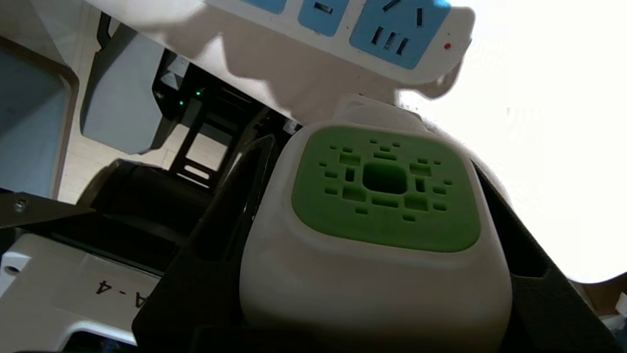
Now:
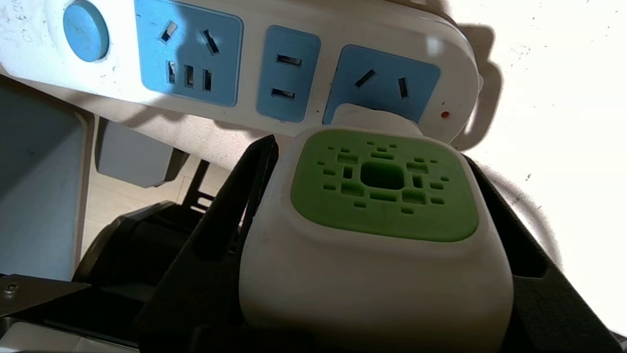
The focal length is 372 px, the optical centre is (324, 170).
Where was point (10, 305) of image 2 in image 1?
[19, 218]
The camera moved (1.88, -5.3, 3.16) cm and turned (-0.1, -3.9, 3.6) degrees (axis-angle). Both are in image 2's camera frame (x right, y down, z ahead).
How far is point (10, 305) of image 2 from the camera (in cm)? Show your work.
Same point in image 1: (19, 218)
Lens distortion: small
Corrected for the turn = (19, 218) rotated by (0.1, 3.9, -3.6) degrees = (63, 232)
Shift in y = 232 - 305 = -73 px
Pixels from centre = 232 - 170 = 62 px
Depth = (focal length * move down - pixels from centre * move ahead) / shift = (372 * (-5.3) - 62 * 3.16) / (-73) = (-1971.6 - 195.92) / (-73) = -2167.52 / (-73) = 29.7 cm
